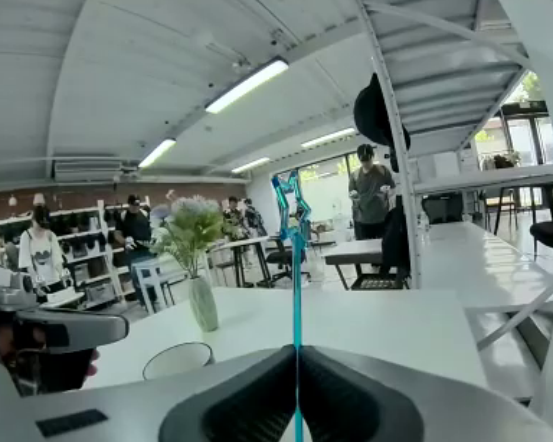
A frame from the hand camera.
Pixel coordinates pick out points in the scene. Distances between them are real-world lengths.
Prompt: Tell me how far it is between the spot at x=166, y=172 and the spot at x=185, y=189.
Response: 0.66 meters

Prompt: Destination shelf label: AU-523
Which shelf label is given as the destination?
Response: AU-523

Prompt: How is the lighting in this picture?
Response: The room is brightly lit by long ceiling lights and daylight from the windows.

Prompt: How much distance lies between the spot at x=291, y=78 and the point at x=179, y=360, point to point?
Response: 3.71 meters

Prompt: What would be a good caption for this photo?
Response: A gripper holds a star-topped stick over a white table in a busy workshop.

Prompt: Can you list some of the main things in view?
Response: Star-topped stick, vase of flowers, white tables, shelves, chairs, people

